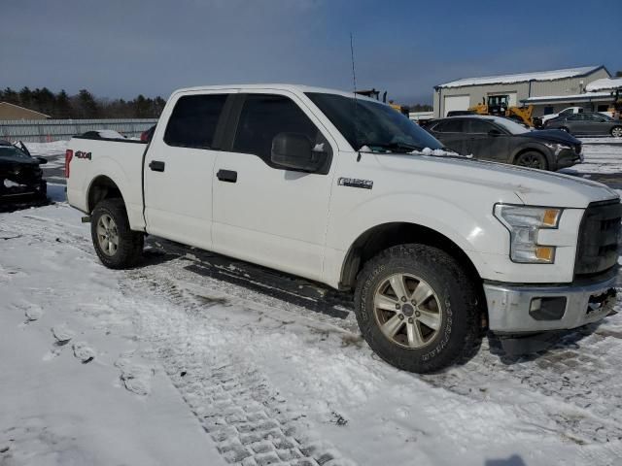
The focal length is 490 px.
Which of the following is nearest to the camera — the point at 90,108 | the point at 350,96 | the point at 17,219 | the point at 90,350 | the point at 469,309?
the point at 469,309

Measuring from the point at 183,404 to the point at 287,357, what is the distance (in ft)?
2.75

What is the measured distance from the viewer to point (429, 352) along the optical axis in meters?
3.14

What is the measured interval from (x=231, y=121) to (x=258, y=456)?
2.85 m

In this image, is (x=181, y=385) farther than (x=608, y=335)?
No

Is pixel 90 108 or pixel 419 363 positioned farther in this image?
pixel 90 108

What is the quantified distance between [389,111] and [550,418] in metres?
2.91

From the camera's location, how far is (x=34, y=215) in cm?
909

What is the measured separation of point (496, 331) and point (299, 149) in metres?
1.76

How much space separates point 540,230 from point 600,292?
0.61 m

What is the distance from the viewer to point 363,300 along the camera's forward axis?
11.2 feet

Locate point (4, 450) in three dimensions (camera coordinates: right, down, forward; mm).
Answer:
(-1551, 1104, 2457)

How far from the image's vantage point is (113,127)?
1489 inches

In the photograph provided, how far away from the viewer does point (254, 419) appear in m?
2.77

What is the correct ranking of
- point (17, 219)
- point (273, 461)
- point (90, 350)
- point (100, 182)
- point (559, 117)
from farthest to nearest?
point (559, 117) > point (17, 219) > point (100, 182) > point (90, 350) > point (273, 461)

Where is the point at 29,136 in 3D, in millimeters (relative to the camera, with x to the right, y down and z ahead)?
(-19276, -6625, 33281)

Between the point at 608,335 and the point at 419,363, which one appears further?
the point at 608,335

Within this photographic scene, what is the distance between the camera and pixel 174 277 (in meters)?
5.30

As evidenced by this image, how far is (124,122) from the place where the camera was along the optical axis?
38.2 m

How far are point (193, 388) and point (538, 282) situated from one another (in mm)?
2200

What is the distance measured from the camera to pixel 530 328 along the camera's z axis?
2855mm

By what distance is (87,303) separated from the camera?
4.50 m

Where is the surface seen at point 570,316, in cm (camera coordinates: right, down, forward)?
(154, 50, 288)
